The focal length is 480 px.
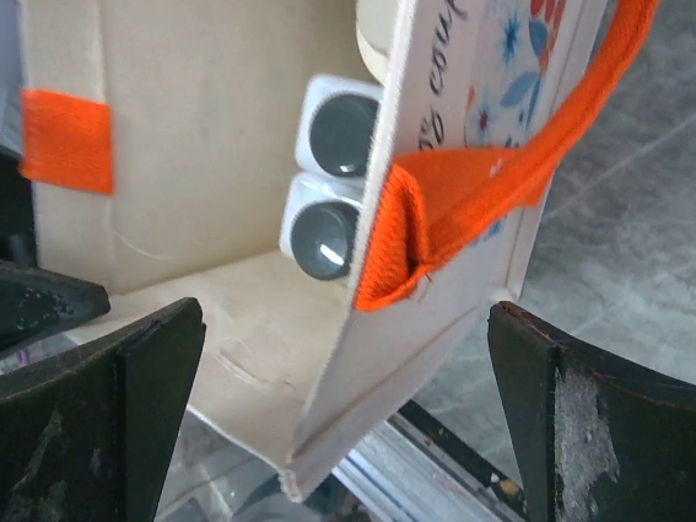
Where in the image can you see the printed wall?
[453, 265]

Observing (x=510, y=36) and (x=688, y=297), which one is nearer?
(x=510, y=36)

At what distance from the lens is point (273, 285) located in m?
0.268

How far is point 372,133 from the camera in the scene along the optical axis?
7.54 inches

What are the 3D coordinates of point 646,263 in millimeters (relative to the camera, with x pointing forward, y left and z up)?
(302, -192, -2)

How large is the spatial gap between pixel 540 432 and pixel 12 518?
99 mm

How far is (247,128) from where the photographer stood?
27.3 centimetres

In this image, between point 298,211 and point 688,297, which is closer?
point 298,211

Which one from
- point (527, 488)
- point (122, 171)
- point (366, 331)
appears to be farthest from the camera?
point (122, 171)

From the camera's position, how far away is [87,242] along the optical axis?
8.49 inches

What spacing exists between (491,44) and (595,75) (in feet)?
0.147

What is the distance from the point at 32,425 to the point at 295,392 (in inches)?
4.77

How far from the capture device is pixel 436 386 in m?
0.398

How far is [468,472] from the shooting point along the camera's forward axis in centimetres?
41.5

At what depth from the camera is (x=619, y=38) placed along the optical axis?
6.23 inches

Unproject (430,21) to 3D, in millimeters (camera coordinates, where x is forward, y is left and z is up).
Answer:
(108, -19, 55)

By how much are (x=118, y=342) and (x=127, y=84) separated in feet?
0.532

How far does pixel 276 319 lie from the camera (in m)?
0.236
